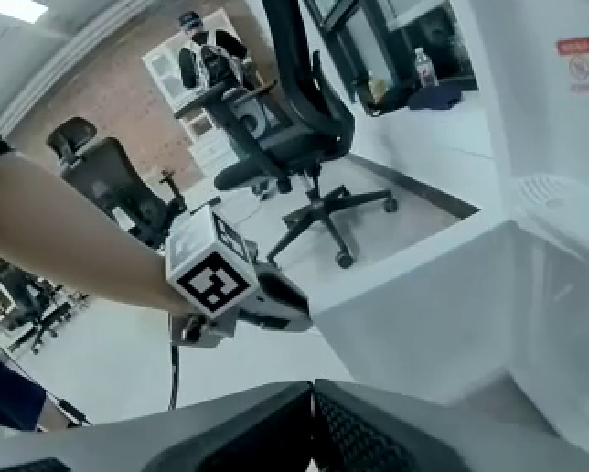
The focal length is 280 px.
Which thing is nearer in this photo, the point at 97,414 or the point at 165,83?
the point at 97,414

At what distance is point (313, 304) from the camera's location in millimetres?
347

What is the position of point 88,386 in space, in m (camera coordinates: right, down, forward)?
(-1.171, 0.827, 1.250)

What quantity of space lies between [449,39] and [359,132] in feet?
2.496

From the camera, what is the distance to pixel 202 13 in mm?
2679

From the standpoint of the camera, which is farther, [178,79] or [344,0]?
[178,79]

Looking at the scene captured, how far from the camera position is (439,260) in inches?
12.09

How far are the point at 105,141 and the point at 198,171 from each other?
6.805ft

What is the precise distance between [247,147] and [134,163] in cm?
311.0

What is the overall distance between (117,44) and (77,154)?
245.3 centimetres

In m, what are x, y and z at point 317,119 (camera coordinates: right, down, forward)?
(0.074, -0.396, 0.909)

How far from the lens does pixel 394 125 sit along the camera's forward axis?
3.848 ft

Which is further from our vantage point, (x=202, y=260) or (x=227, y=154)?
(x=227, y=154)

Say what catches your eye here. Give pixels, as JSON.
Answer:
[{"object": "door", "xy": [445, 313]}]

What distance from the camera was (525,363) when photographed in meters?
0.363

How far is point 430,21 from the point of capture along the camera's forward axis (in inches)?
39.97

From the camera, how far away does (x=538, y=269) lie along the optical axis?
26.4cm

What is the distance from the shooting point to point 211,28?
8.632 feet
